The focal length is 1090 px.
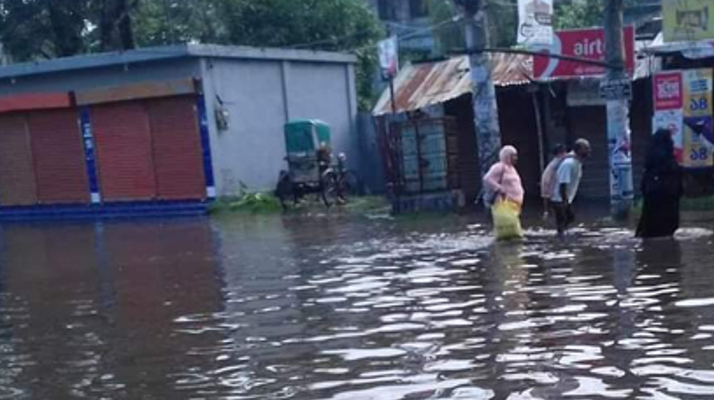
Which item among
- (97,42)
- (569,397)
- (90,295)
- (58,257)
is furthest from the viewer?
(97,42)

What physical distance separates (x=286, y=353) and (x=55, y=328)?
3.21 metres

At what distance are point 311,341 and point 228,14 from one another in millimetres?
26689

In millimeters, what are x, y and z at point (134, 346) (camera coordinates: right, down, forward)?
(-1906, 1256, 9419)

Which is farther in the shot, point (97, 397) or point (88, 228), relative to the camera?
point (88, 228)

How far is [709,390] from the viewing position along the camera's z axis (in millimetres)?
6474

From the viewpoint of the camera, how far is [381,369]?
25.6 ft

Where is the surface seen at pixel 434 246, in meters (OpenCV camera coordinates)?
(1.12, 0.68, 15.82)

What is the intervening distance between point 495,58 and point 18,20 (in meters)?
16.5

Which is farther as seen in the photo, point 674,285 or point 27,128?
point 27,128

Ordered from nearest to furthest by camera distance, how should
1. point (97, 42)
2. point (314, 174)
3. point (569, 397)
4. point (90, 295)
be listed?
point (569, 397) → point (90, 295) → point (314, 174) → point (97, 42)

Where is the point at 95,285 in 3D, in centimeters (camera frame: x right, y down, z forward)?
(-336, 110, 1416)

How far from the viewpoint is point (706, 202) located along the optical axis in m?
19.0

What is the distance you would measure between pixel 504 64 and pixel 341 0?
1117 centimetres

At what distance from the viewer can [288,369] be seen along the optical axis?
805 cm

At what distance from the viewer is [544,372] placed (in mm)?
7259

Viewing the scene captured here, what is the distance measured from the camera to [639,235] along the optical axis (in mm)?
14520

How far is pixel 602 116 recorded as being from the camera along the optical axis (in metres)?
23.4

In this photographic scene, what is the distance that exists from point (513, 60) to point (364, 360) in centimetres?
1667

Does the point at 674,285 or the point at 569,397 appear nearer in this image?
the point at 569,397

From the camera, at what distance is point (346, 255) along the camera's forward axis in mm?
15584

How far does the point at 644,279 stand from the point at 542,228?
6112mm

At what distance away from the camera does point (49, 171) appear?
3116 centimetres
